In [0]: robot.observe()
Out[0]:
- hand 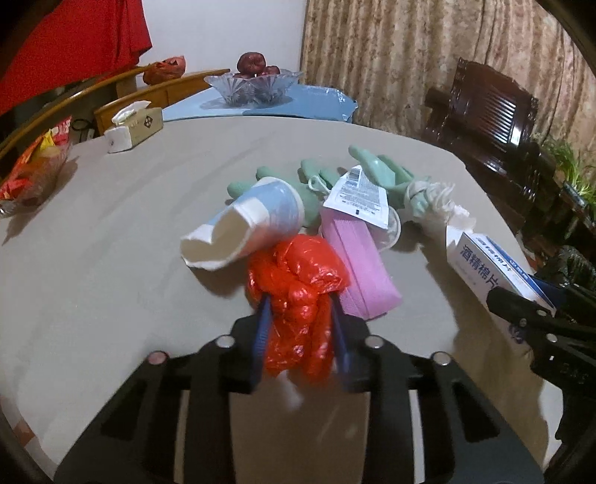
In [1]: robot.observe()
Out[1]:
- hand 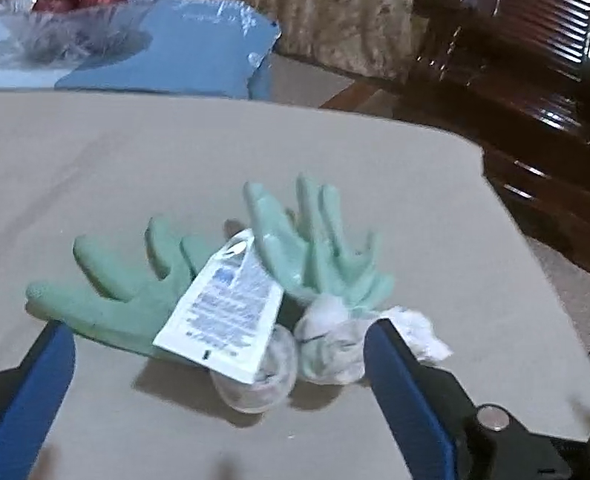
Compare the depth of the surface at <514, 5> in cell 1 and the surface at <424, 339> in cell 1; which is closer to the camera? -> the surface at <424, 339> in cell 1
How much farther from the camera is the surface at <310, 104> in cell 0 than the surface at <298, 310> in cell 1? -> 28.7 centimeters
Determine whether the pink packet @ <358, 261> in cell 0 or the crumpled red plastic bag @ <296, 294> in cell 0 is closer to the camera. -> the crumpled red plastic bag
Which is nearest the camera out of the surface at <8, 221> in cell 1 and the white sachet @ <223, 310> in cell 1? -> the white sachet @ <223, 310> in cell 1
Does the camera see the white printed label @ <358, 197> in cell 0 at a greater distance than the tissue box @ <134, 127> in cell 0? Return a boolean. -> false
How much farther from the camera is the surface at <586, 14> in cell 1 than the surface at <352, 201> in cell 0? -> 117.5 centimeters
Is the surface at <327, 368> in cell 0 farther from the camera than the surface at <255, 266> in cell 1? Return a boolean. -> false
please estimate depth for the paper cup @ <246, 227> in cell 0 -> 10.3 centimeters
